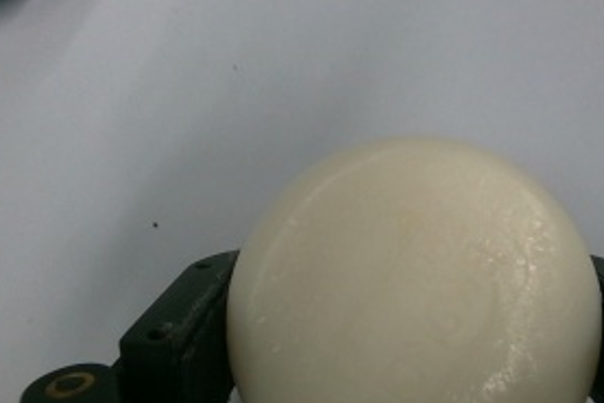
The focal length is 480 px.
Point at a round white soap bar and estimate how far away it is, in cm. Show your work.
Pixel: (415, 301)
Edge pixels: (227, 325), (598, 325)
Apparent size = 598 − 227 = 371 px
Physical size ≈ 6.1 cm
Distance = focal length × physical size / apparent size = 480 × 6.1 / 371 = 7.9 cm
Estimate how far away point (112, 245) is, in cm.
12.3
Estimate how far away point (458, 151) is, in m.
0.082
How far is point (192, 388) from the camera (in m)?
0.068
